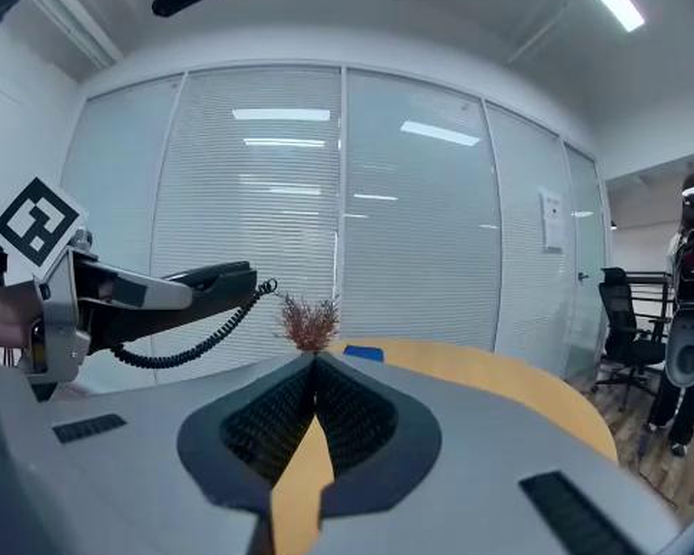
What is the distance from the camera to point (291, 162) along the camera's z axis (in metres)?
0.99

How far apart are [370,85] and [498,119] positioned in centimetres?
99.9

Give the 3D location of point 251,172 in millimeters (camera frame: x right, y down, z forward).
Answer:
(-485, -535, 962)

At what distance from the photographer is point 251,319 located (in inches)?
40.40

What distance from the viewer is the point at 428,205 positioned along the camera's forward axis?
1.14m

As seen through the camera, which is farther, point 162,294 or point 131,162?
point 131,162

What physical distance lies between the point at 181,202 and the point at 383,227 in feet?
3.58

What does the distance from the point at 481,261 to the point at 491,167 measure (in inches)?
25.04

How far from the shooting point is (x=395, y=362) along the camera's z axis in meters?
0.78

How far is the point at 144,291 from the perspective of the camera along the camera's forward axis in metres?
0.14

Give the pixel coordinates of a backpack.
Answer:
(693, 316)

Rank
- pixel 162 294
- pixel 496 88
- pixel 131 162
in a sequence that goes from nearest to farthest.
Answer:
pixel 162 294, pixel 131 162, pixel 496 88

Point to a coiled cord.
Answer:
[202,346]

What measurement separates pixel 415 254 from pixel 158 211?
142.6 centimetres

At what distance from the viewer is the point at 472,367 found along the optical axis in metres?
0.70

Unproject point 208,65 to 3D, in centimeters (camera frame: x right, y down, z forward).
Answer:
(-85.3, -134.6, 82.0)

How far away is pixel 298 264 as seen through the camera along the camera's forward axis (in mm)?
1046

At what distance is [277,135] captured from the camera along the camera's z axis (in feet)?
3.17

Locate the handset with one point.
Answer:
(191,283)

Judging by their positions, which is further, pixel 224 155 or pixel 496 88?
pixel 496 88
